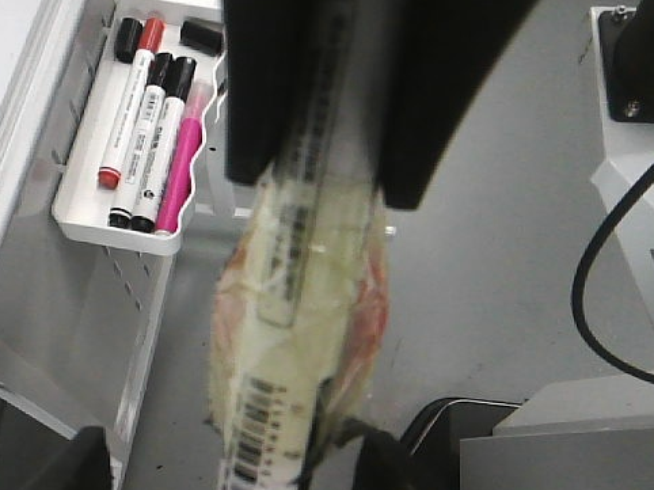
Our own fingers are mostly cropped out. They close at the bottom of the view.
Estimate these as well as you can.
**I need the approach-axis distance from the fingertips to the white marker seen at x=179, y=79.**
405 mm.

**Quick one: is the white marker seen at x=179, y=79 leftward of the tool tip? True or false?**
True.

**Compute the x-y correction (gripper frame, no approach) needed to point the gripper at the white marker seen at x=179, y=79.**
Left 32 mm, up 43 mm.

